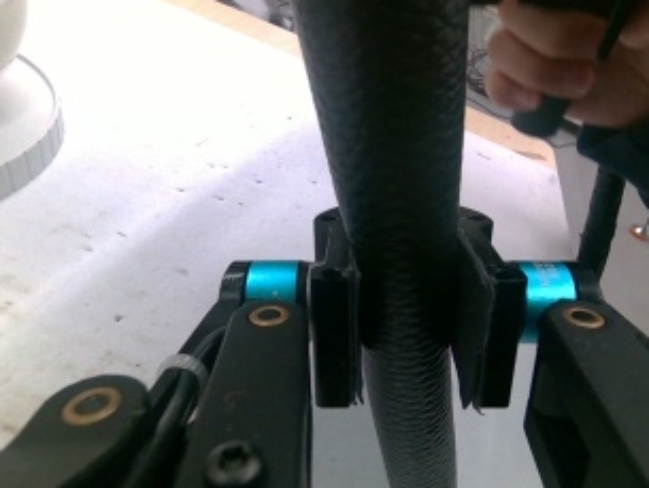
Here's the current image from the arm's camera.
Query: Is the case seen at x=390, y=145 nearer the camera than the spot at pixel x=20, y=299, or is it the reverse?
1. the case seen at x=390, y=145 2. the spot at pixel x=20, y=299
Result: 1
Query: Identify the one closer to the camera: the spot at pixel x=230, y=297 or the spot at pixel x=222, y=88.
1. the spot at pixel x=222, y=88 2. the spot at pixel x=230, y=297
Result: 2
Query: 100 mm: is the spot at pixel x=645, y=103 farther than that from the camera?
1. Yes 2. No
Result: 1
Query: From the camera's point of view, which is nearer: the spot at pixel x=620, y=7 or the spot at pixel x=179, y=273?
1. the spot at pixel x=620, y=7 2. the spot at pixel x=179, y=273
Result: 1
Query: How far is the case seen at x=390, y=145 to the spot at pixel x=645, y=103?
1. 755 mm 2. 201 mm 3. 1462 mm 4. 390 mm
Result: 2
